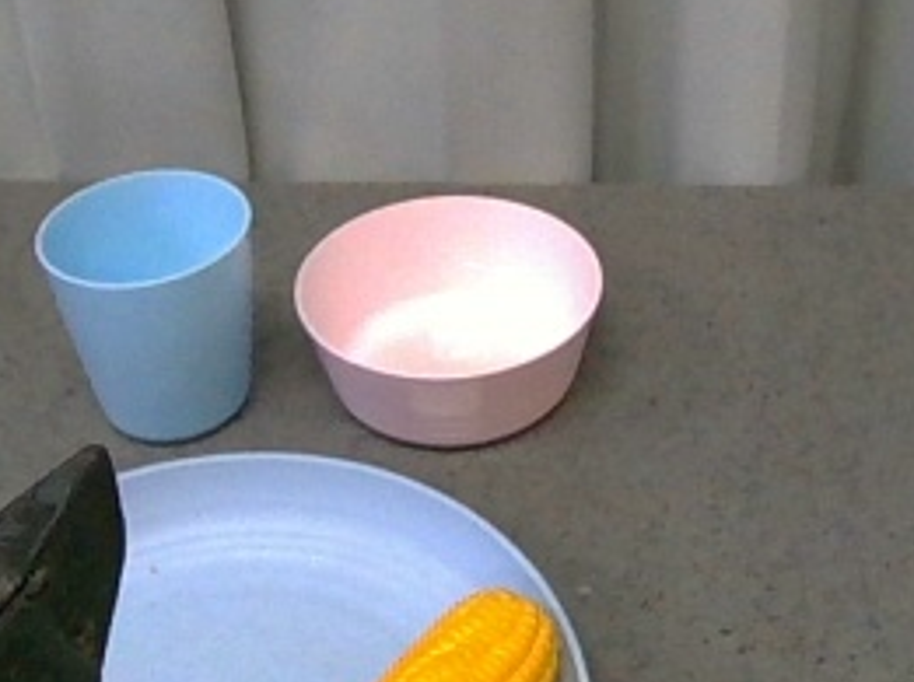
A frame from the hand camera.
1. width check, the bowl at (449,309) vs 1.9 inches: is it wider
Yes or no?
Yes.
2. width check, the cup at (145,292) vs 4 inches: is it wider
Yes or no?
No.
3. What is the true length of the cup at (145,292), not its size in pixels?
About 10.4 centimetres.
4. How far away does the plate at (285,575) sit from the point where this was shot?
About 47.0 centimetres.
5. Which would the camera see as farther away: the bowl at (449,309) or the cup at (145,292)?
The bowl.
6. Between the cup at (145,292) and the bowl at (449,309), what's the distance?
About 15.0 centimetres.
